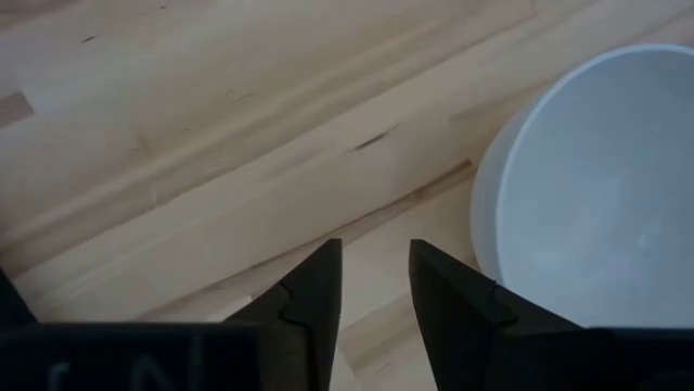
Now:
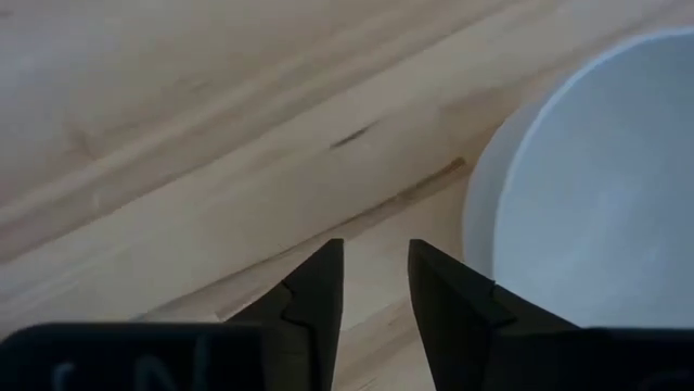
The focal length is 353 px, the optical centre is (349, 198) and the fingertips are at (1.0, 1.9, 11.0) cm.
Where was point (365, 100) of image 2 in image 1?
[383, 110]
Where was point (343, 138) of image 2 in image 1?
[362, 142]
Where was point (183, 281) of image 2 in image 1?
[222, 266]
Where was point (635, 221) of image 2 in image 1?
[623, 215]
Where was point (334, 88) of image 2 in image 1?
[356, 100]
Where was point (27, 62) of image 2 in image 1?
[108, 76]
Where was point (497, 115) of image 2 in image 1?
[498, 121]
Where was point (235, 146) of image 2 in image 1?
[269, 148]
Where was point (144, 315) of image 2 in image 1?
[185, 297]
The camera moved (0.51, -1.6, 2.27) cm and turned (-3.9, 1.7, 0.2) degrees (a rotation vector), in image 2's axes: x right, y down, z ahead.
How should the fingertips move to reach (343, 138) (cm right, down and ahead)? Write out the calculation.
Same point in image 1: (362, 142)
Lens distortion: small
Corrected for the turn = (362, 142) rotated by (3.9, -1.7, -0.2) degrees = (351, 117)
Disparity in y = 117 - 138 = -21 px
Pixels from centre = 117 - 198 = -81 px
Depth = (focal length × move down - pixels from centre × move ahead) / disparity = (353 × (-1.6) - (-81) × 2.27) / (-21) = (-564.8 - (-183.87)) / (-21) = -380.93 / (-21) = 18.1 cm
Right of the camera = (x - centre x) × depth / focal length = (343 - 349) × 18.1 / 353 = -0.3 cm
Down from the camera = (y - centre y) × depth / focal length = (138 - 198) × 18.1 / 353 = -3.1 cm
Offset = (right, down, depth) - fingertips = (-0.3, -3.1, 18.1) - (1.0, 1.9, 11.0) = (-1.3, -5.0, 7.1) cm
If I closed now, would that point be between the fingertips? no
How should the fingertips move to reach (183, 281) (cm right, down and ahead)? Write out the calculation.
Same point in image 1: (222, 266)
Lens distortion: small
Corrected for the turn = (222, 266) rotated by (3.9, -1.7, -0.2) degrees = (212, 242)
Disparity in y = 242 - 281 = -39 px
Pixels from centre = 242 - 198 = 44 px
Depth = (focal length × move down - pixels from centre × move ahead) / disparity = (353 × (-1.6) - 44 × 2.27) / (-39) = (-564.8 - 99.88) / (-39) = -664.68 / (-39) = 17.0 cm
Right of the camera = (x - centre x) × depth / focal length = (183 - 349) × 17.0 / 353 = -8.0 cm
Down from the camera = (y - centre y) × depth / focal length = (281 - 198) × 17.0 / 353 = 4.0 cm
Offset = (right, down, depth) - fingertips = (-8.0, 4.0, 17.0) - (1.0, 1.9, 11.0) = (-9.0, 2.1, 6.0) cm
If I closed now, would that point be between the fingertips? no
